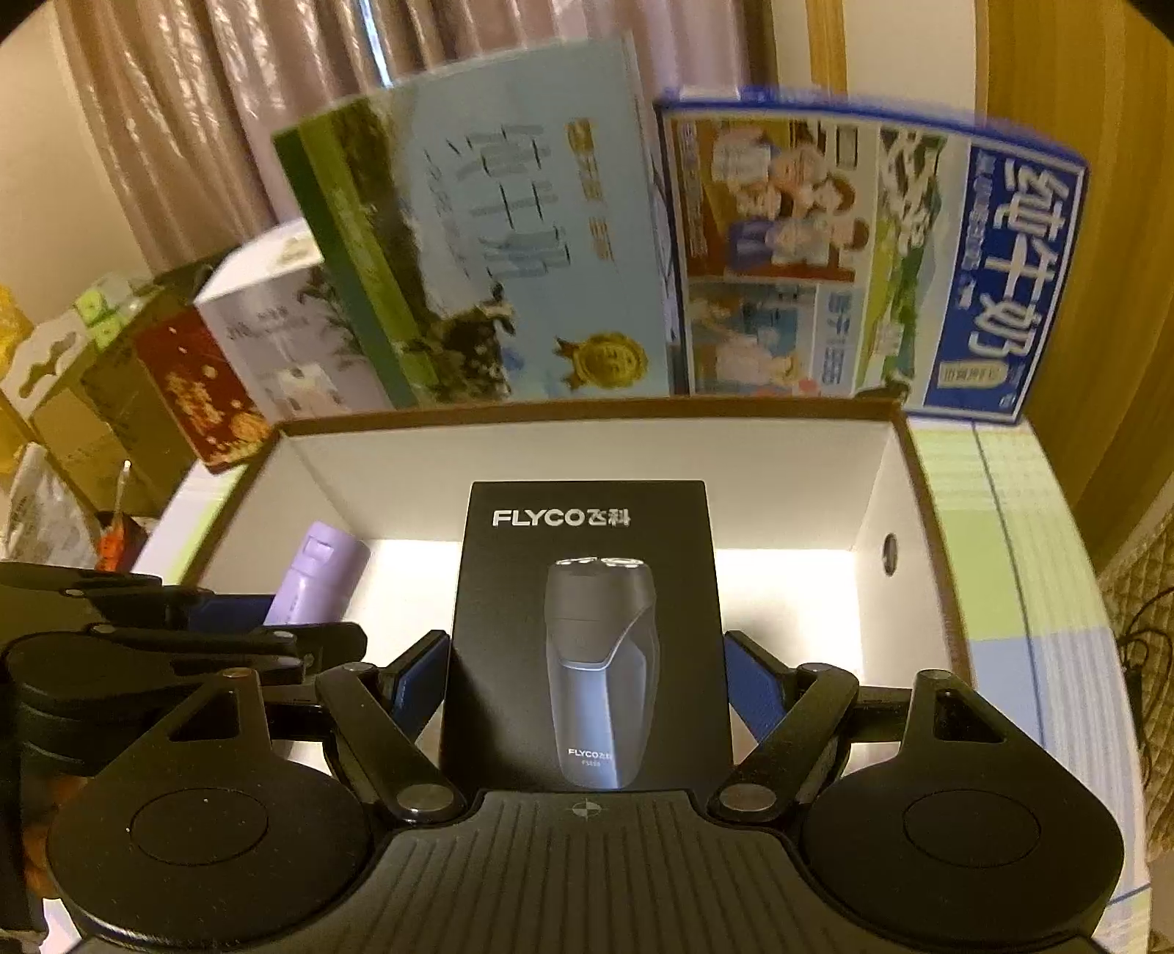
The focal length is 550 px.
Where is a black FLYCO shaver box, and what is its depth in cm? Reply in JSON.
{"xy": [591, 610], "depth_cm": 13.7}
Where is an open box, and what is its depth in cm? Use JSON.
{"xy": [844, 470], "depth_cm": 24.9}
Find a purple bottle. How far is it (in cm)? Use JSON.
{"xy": [320, 573], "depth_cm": 19.1}
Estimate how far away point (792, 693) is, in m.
0.10
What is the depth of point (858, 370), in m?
0.35
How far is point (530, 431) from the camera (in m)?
0.27
